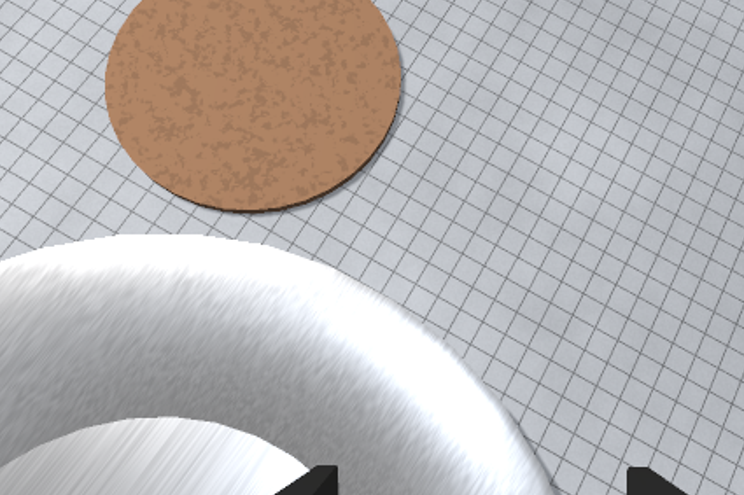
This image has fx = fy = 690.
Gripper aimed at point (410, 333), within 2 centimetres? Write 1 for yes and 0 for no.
0
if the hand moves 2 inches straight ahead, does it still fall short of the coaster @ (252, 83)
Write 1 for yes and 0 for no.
1
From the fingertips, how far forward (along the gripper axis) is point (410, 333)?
5.5 centimetres.
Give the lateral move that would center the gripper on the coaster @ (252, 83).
Left 7.8 centimetres.
